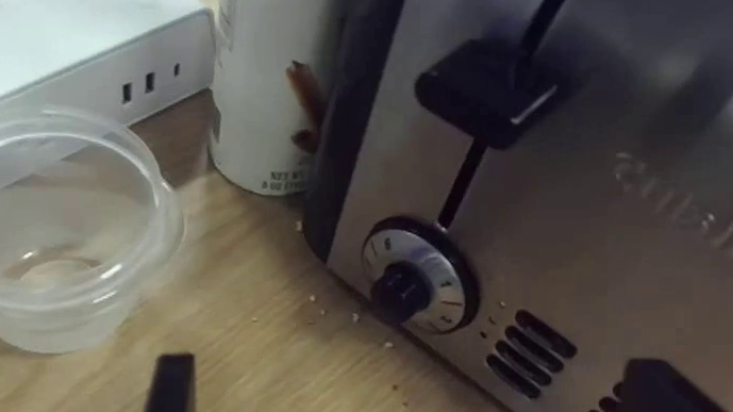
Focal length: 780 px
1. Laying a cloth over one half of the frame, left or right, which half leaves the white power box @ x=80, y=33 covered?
left
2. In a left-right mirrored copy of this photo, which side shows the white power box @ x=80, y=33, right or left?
right
